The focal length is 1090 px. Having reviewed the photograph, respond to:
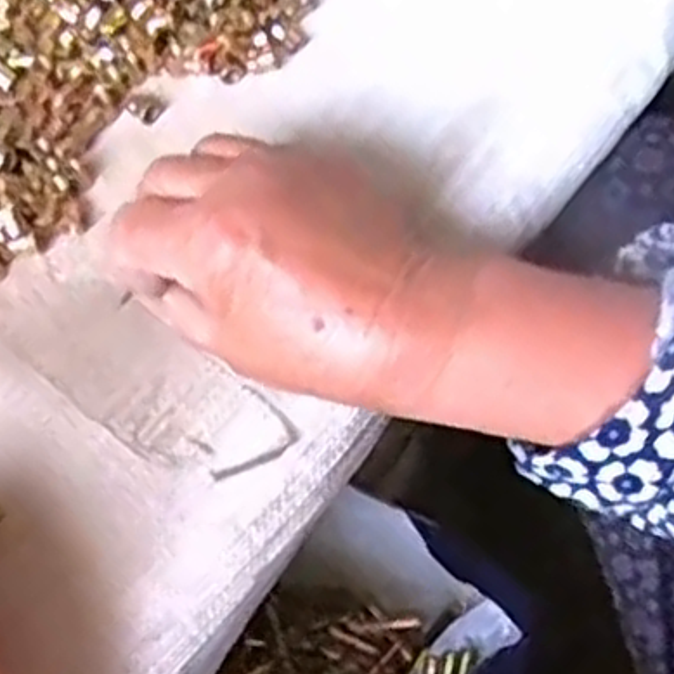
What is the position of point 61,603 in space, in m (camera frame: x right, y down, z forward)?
(-0.091, 0.088, 0.361)

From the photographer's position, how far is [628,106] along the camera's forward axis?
1.376 ft

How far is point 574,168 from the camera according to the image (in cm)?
40.9

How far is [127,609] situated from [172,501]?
38 millimetres

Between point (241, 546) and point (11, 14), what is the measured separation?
0.780 feet

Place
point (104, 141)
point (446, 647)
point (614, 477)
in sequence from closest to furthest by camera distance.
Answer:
point (614, 477), point (104, 141), point (446, 647)

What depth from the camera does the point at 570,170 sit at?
16.10 inches

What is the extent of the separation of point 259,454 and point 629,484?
122 millimetres

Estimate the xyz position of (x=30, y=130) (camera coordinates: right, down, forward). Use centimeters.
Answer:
(-11.7, -7.9, 42.8)

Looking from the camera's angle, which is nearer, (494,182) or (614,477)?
(614,477)

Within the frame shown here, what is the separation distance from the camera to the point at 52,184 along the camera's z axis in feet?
1.379

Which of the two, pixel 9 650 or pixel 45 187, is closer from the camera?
pixel 9 650

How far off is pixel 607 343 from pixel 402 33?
175mm

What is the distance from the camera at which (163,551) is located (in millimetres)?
366

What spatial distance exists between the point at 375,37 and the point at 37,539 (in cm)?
23.2

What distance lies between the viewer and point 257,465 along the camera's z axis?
368mm

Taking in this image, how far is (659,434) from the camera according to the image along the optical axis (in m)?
0.318

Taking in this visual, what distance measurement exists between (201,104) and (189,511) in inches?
6.40

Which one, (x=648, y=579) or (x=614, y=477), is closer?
(x=614, y=477)

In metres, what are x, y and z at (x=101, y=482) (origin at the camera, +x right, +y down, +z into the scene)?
(-0.081, 0.050, 0.377)

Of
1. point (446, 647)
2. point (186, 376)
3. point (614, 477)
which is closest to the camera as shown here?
point (614, 477)

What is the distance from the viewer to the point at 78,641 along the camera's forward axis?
357 millimetres

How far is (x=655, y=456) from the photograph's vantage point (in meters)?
0.322
